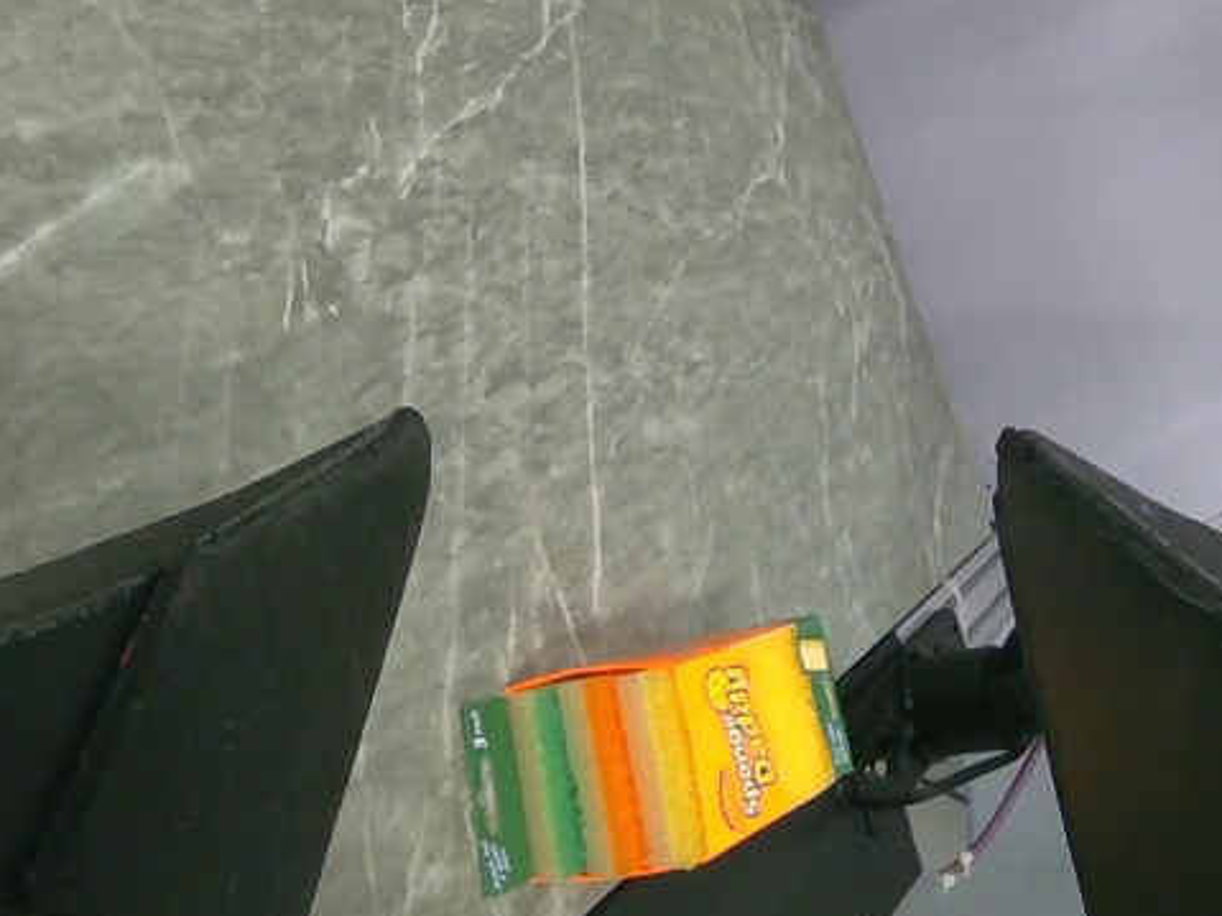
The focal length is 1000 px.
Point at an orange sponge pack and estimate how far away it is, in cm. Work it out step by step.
Location: (623, 769)
Edges: (631, 660), (678, 869)
Span in the image = √((678 − 631)² + (869 − 660)²) = 214 px
True span ≈ 7.4 cm
Depth = focal length × true span ÷ span in the image = 1000 × 7.4 ÷ 214 = 34.6 cm
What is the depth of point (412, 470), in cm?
14.4
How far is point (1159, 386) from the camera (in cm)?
82.1
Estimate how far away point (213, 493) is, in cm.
32.0
